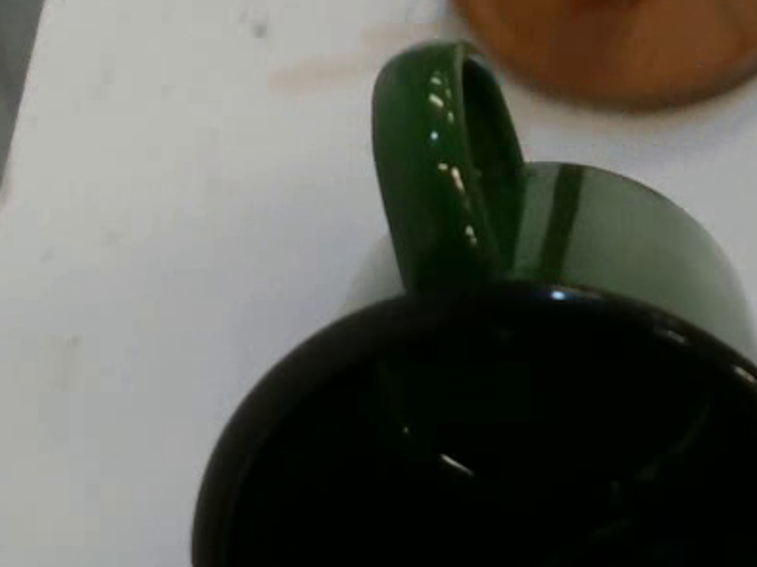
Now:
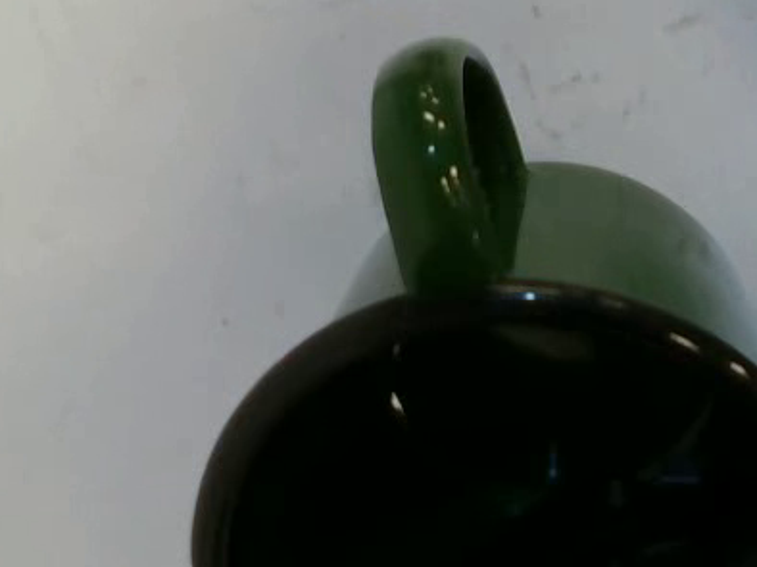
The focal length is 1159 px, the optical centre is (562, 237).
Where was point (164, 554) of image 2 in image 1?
out of view
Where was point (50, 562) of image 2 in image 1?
out of view
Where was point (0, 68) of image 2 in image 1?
[171, 441]
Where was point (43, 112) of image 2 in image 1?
[191, 484]
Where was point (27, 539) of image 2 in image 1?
out of view
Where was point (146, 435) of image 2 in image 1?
out of view
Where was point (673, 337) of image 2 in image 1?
moved
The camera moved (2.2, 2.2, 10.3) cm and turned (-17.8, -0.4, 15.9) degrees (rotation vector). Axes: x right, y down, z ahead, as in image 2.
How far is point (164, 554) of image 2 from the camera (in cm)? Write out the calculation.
Same point in image 1: out of view, so can't triangulate
Estimated depth ≈ 28.0 cm
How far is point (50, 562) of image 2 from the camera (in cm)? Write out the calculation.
Same point in image 1: out of view, so can't triangulate
Estimated depth ≈ 28.8 cm
